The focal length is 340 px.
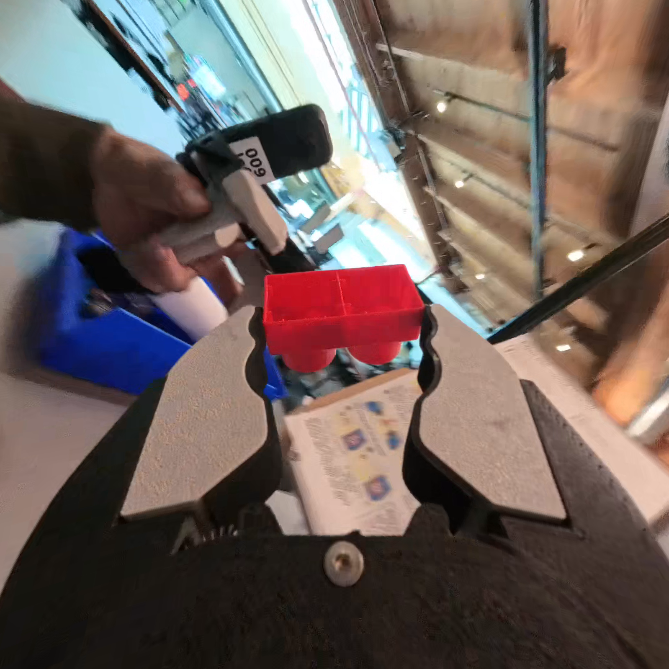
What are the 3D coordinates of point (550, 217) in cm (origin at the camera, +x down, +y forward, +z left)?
(-147.1, 414.1, -271.0)

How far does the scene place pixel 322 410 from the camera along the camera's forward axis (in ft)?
1.514

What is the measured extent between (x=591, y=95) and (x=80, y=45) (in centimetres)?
310.8

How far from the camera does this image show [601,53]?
2412 mm

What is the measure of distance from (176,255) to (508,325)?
0.806 m

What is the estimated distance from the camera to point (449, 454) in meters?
0.071

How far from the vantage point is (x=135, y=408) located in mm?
82

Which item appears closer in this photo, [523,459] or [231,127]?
[523,459]

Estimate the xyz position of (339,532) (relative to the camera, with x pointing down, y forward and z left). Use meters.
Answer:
(0.210, 0.361, -0.005)

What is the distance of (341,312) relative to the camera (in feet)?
0.453

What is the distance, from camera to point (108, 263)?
225 mm

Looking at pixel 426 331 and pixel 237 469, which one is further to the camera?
pixel 426 331

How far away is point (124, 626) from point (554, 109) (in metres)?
4.269

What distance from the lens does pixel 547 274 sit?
4.717 metres

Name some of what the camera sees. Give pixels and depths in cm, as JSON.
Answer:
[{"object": "bench", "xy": [6, 470], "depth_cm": 25.3}, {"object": "printed sheet", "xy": [358, 443], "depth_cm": 43.2}]

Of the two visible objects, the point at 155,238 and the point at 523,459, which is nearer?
the point at 523,459

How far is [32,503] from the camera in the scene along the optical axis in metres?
0.254

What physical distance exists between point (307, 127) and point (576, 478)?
27.0 centimetres
